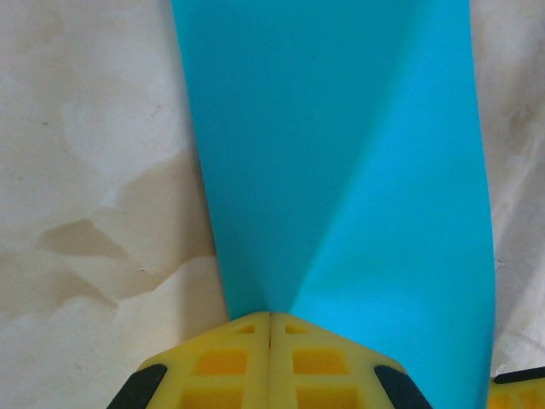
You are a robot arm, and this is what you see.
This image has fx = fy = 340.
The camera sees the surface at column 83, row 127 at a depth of 63 mm.
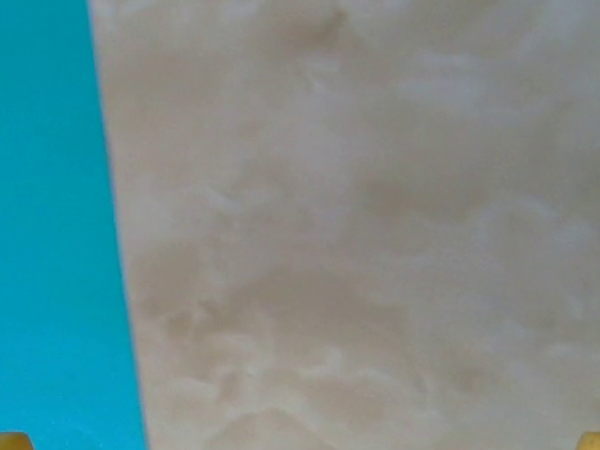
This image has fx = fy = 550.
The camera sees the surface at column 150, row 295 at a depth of 162 mm.
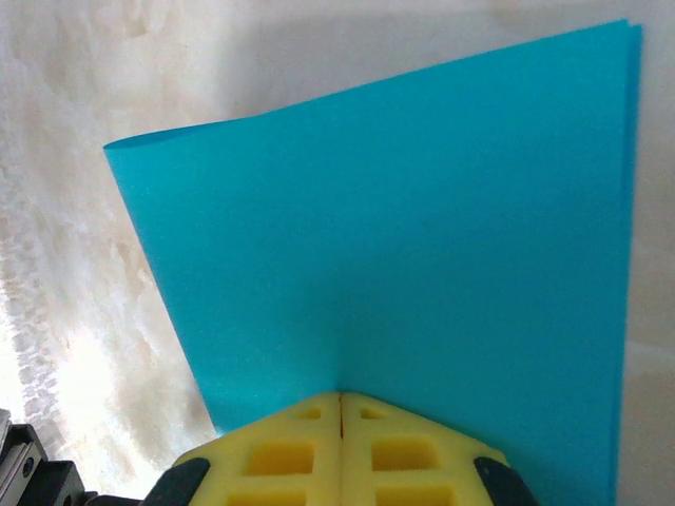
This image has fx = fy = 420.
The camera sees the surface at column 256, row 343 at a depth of 99 mm.
